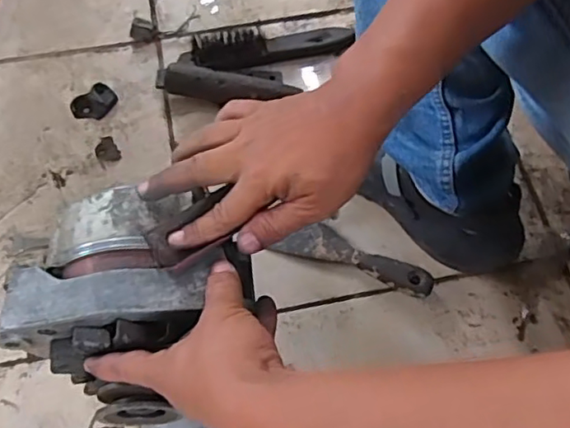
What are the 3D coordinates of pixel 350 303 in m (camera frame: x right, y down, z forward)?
(0.071, 0.096, 0.622)

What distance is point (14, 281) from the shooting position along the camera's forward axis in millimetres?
406

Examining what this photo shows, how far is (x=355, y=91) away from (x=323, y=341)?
0.328m

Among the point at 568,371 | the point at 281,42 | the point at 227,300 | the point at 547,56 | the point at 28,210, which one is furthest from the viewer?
the point at 281,42

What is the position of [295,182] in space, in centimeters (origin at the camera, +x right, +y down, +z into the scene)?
(0.7, -2.0, 36.5)

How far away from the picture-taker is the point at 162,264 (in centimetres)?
39.4

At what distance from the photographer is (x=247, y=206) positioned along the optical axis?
0.380m

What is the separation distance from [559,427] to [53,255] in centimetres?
34.8

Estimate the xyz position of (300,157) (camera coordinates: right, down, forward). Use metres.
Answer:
(0.009, -0.035, 0.360)

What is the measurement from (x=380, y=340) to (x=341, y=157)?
0.307 metres

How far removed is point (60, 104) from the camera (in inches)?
28.85

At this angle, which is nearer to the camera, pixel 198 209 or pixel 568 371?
pixel 568 371

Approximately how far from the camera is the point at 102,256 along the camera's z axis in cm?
39.9

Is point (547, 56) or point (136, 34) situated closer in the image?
point (547, 56)

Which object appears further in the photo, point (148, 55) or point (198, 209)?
point (148, 55)

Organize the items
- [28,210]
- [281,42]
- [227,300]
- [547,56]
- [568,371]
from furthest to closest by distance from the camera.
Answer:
1. [281,42]
2. [28,210]
3. [547,56]
4. [227,300]
5. [568,371]

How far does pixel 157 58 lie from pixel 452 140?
425mm

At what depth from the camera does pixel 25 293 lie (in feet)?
1.308

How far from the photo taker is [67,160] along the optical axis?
0.694m

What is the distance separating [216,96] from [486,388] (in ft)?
1.843

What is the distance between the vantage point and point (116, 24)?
79.7cm

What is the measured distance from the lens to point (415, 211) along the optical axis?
2.012ft

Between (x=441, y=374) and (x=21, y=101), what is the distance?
2.195 ft
